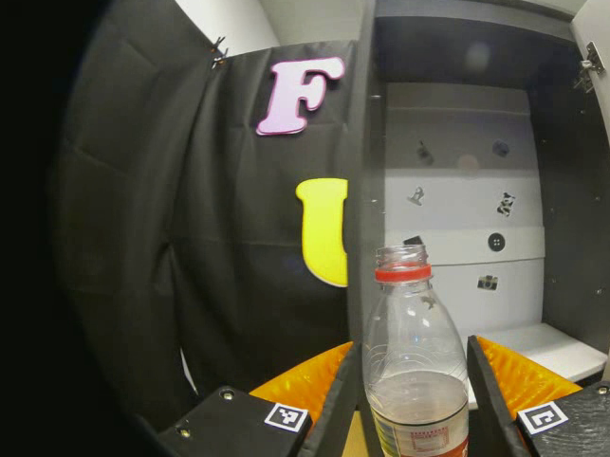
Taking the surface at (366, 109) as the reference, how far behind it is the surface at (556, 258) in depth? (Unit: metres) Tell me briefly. My estimate is 0.112 m.
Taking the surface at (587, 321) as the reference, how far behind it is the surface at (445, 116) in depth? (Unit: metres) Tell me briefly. My estimate is 0.248 m.
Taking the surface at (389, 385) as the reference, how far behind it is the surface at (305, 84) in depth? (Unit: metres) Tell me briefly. My estimate is 0.778 m.
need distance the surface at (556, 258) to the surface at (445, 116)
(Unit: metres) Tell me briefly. It comes to 0.408 m.
